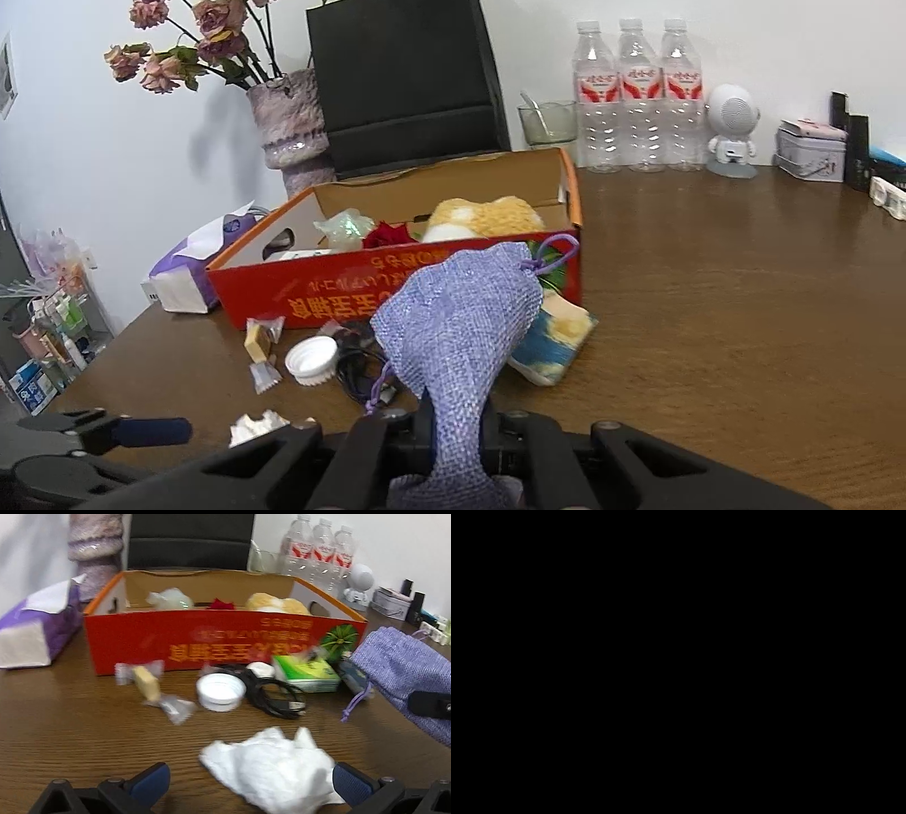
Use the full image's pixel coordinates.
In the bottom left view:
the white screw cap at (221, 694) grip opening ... 0.043m
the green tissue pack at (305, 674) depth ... 0.265m
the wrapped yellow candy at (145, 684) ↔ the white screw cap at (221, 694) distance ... 0.068m
